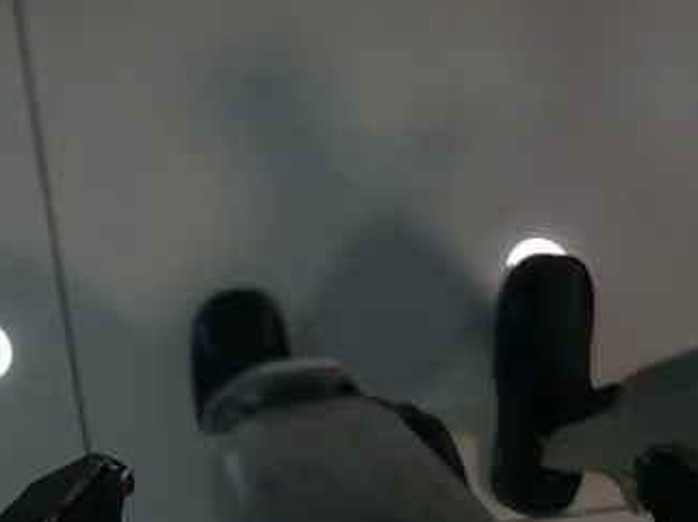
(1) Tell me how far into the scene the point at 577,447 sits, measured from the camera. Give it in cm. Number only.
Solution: 57.3
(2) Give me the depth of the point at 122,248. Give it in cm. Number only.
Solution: 62.9
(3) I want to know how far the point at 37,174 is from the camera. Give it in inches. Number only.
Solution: 24.4
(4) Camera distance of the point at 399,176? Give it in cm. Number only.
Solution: 66.6
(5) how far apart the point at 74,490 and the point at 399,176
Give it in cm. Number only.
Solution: 58.3
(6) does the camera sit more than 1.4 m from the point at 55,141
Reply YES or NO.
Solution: NO
